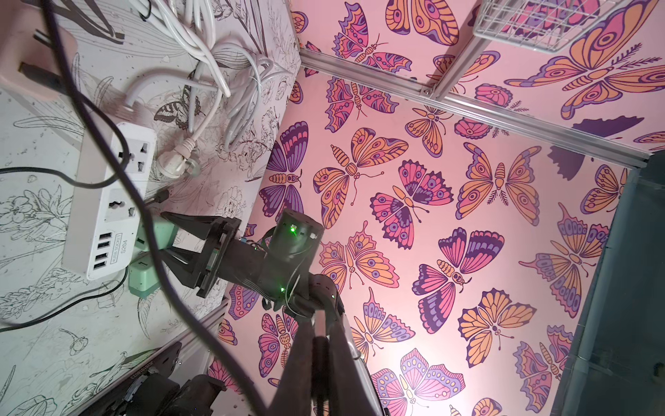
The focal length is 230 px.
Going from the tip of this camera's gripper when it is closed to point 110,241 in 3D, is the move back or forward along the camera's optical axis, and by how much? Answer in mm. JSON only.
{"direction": "forward", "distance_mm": 154}

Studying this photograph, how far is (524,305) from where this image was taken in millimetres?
625

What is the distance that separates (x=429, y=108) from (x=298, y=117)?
1.251 feet

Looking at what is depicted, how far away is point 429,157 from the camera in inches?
26.00

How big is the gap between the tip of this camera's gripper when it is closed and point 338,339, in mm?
16

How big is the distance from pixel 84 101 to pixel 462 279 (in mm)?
794

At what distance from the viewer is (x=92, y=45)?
8.12 inches

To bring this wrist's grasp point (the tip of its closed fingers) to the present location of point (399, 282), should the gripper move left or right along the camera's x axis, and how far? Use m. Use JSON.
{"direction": "right", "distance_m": 0.222}

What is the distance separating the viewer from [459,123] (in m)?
0.654

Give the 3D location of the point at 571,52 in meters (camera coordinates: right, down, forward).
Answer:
(0.454, -0.258, 0.423)

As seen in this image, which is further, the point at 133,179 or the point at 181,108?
the point at 181,108

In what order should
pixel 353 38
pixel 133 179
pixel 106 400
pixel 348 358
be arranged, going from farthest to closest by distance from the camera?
pixel 353 38
pixel 106 400
pixel 133 179
pixel 348 358

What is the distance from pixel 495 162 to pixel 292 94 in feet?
2.002

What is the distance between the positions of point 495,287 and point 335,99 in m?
0.672

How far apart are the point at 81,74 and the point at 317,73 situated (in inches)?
23.67

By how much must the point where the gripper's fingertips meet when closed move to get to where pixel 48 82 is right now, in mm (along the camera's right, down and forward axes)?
(-145, -111, 28)

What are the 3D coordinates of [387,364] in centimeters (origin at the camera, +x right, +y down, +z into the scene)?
(18.7, 42.3, 65.8)

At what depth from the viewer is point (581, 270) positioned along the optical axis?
61.4cm

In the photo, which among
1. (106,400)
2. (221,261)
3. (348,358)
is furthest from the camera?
(106,400)

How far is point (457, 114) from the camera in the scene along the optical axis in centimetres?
65.4

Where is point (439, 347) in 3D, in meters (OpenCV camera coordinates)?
(0.327, 0.370, 0.644)

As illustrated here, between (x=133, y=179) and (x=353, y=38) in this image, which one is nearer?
(x=133, y=179)

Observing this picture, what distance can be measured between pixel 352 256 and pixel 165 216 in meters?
0.484

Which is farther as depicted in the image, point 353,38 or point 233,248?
point 353,38

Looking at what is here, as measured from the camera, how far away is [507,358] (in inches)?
24.59

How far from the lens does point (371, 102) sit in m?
0.686

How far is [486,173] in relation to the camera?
64.3 centimetres
